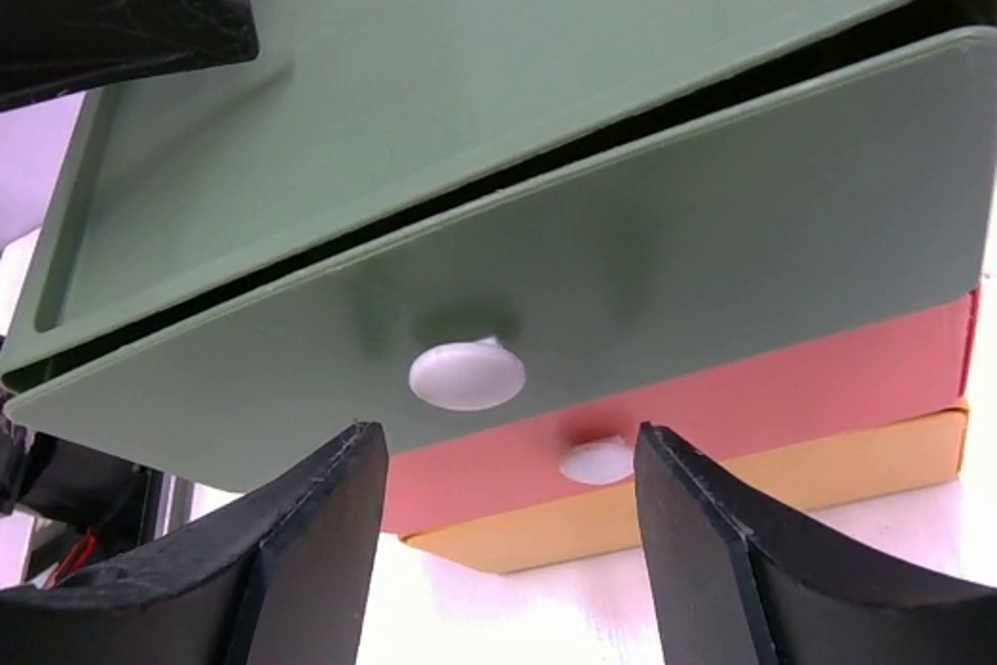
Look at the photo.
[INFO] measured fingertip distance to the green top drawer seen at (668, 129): 71 millimeters.
